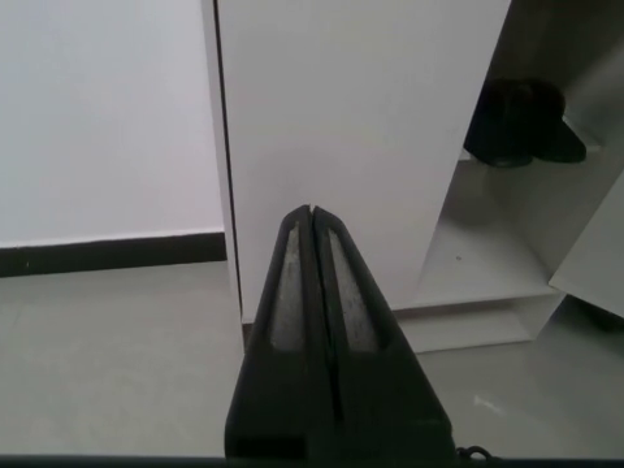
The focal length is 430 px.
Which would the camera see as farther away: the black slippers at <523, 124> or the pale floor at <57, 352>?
the pale floor
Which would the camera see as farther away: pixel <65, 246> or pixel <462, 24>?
pixel <65, 246>
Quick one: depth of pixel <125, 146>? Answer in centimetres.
62.9 cm
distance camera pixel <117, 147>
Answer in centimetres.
62.8 cm
